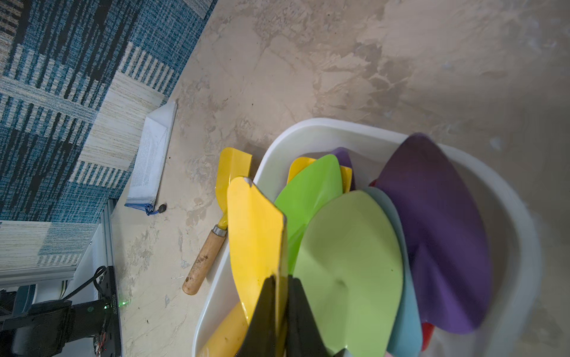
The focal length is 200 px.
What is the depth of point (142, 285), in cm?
40.1
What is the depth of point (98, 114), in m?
0.503
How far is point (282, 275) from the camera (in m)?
0.075
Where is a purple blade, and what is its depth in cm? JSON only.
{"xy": [438, 232], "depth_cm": 10.5}
